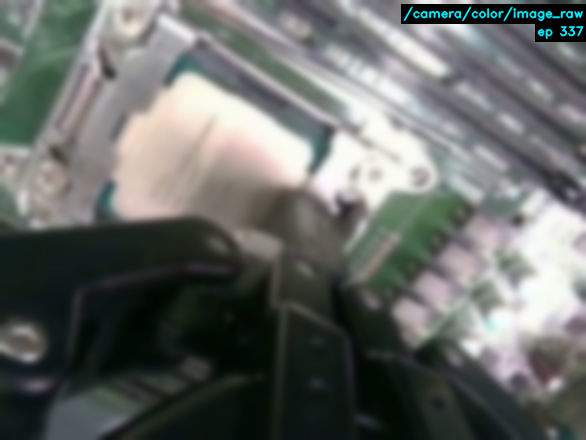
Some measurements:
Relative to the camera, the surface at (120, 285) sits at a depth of 9.0cm.
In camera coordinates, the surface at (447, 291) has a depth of 17.6cm.
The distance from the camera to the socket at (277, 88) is 14.4cm.
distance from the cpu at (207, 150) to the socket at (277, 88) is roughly 2.3cm
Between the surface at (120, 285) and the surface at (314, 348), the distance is 3.2cm.
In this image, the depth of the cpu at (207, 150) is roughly 14.6cm.
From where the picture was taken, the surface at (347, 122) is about 15.0cm away.
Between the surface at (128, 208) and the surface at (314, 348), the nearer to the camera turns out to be the surface at (314, 348).
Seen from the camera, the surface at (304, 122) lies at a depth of 14.7cm.
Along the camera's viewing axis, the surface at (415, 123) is 15.2cm out.
